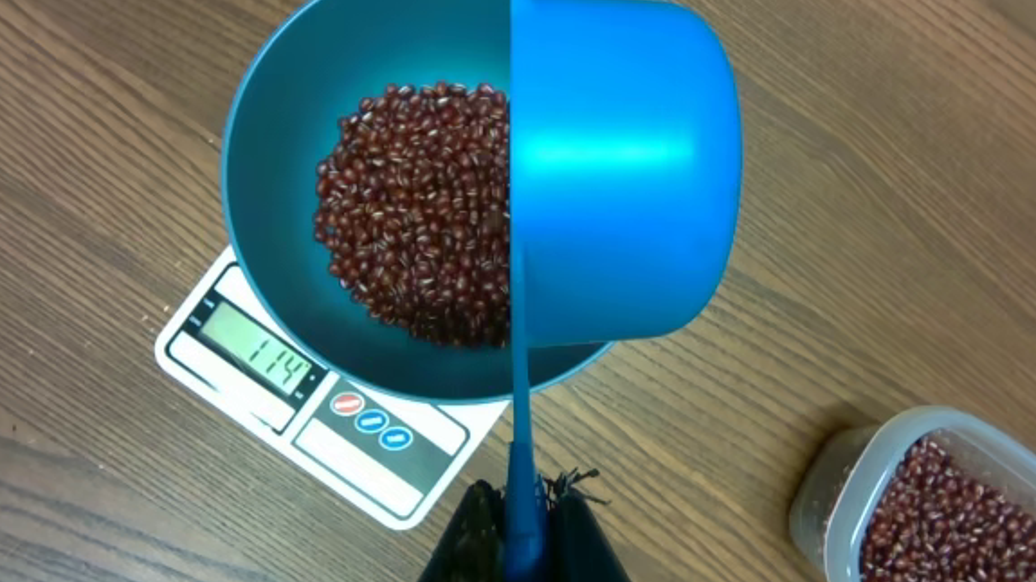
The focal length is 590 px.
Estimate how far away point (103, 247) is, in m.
0.28
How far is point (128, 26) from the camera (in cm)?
29.5
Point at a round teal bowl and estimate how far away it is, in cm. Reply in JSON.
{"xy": [384, 33], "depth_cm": 24.1}
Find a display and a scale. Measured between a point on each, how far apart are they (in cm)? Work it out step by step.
Display: pixel (235, 334), depth ≈ 27.6 cm
Scale: pixel (379, 444), depth ≈ 28.3 cm
Difference in the image plane ≈ 8.6 cm
Depth difference = 28.3 - 27.6 = 0.7 cm
Total distance = √(difference in the image plane² + depth difference²) = √(8.6² + 0.7²) = 8.6 cm
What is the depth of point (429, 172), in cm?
26.1
